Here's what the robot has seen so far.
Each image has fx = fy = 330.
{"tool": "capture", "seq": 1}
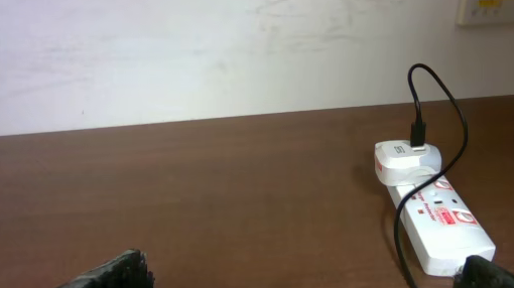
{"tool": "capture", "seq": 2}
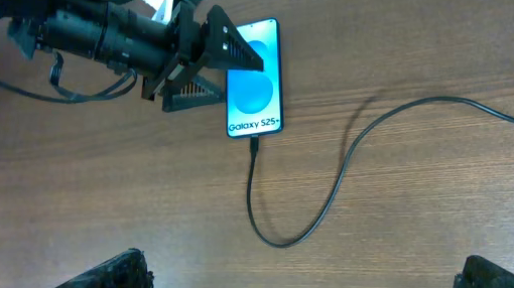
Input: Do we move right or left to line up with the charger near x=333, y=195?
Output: right
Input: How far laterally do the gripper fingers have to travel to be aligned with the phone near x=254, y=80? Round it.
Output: left 0.07 m
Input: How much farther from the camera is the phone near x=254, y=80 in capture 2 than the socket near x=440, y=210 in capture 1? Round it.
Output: 0.10 m
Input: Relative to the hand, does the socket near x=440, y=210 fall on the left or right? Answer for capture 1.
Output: right
